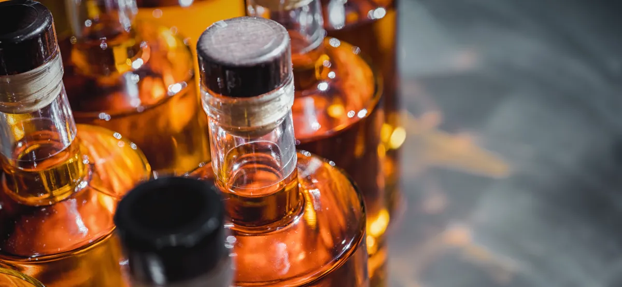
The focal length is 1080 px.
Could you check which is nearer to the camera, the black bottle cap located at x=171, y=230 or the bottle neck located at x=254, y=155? the black bottle cap
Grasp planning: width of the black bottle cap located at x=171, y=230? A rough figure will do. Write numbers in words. thirty-one millimetres
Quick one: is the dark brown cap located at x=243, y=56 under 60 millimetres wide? yes
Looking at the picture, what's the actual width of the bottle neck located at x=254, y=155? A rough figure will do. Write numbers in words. thirty-one millimetres
